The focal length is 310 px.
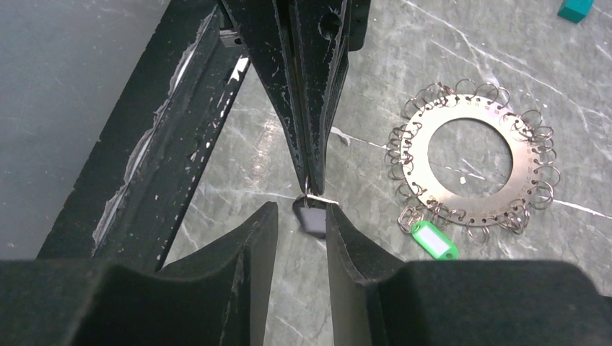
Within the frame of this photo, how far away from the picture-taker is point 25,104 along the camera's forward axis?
34.4cm

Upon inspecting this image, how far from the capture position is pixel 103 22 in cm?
36.8

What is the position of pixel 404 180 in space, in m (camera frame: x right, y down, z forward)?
(0.094, 0.009, 0.318)

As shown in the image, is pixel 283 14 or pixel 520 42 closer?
pixel 283 14

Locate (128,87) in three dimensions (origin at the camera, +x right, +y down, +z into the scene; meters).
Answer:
(-0.204, -0.093, 0.345)

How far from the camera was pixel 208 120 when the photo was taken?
33.7cm

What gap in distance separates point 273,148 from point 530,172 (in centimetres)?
26.5

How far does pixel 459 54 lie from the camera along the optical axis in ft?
1.16

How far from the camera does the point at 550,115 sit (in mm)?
332

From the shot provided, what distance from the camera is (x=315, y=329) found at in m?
0.29

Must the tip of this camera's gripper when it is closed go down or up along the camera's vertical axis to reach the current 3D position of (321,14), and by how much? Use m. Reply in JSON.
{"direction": "up", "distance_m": 0.075}

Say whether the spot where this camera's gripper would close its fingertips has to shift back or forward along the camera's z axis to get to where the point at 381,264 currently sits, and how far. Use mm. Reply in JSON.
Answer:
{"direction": "back", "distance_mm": 71}

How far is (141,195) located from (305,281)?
0.19 m

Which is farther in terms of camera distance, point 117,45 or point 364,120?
point 117,45

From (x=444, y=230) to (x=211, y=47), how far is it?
1.050ft

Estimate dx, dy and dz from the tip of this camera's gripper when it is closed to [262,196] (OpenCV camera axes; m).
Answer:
(-0.044, 0.007, 0.168)

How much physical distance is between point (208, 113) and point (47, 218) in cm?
19.1

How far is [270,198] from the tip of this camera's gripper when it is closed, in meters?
0.17

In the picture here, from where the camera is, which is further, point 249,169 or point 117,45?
point 117,45

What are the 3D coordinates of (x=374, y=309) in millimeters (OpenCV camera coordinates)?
(10, 21, 47)

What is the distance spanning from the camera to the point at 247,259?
0.275 feet

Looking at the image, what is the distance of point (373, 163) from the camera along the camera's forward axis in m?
0.32

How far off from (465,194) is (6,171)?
474 millimetres

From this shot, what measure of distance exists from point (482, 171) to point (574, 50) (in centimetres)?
18.6

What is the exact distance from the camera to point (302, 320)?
0.29m

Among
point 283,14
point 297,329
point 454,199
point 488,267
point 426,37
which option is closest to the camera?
point 488,267

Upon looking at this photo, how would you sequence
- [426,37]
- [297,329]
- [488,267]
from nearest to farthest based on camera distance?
1. [488,267]
2. [297,329]
3. [426,37]
